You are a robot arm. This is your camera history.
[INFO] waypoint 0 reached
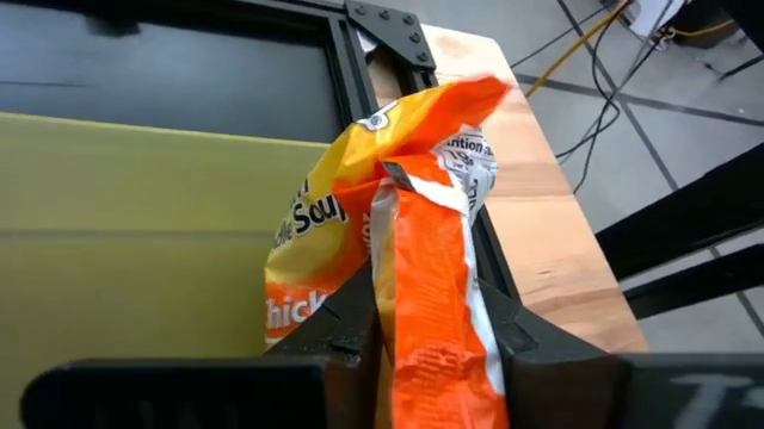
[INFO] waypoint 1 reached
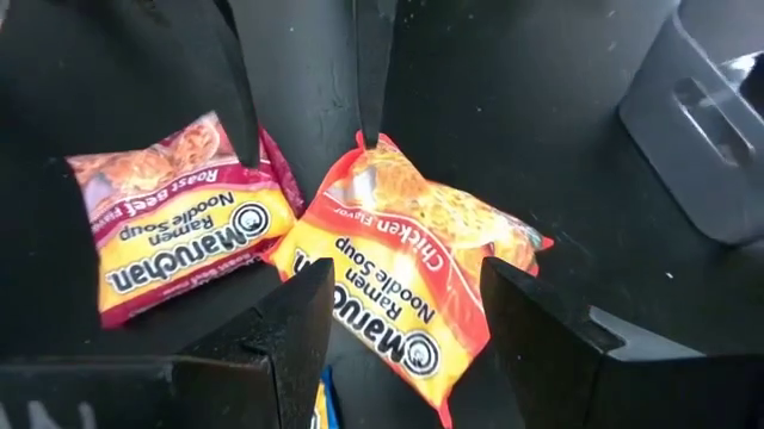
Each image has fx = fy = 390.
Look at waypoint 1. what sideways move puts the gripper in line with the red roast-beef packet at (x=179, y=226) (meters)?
left by 0.129 m
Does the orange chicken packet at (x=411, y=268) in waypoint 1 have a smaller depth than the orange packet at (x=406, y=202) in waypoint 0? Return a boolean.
false
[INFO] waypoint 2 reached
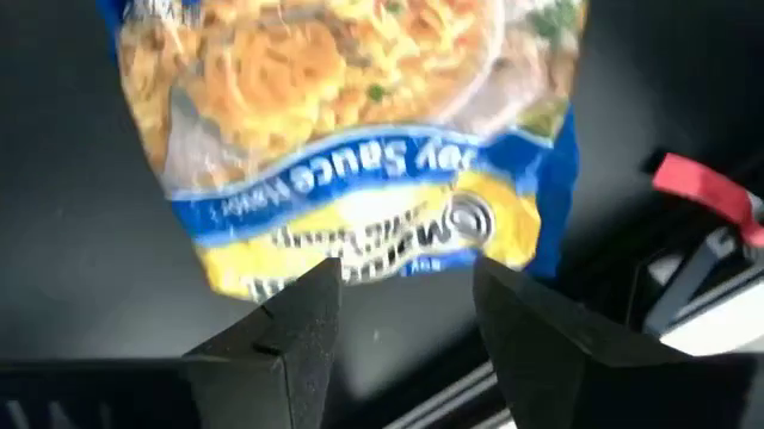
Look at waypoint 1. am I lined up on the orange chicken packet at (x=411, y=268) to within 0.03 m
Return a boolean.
false
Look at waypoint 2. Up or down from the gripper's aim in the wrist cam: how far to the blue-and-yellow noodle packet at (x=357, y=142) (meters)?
up by 0.035 m
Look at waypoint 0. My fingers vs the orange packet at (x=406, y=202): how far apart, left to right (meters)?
left by 0.005 m
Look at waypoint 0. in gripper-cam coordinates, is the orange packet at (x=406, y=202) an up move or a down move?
up
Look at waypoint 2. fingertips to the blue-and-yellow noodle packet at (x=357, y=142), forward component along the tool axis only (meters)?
around 0.015 m
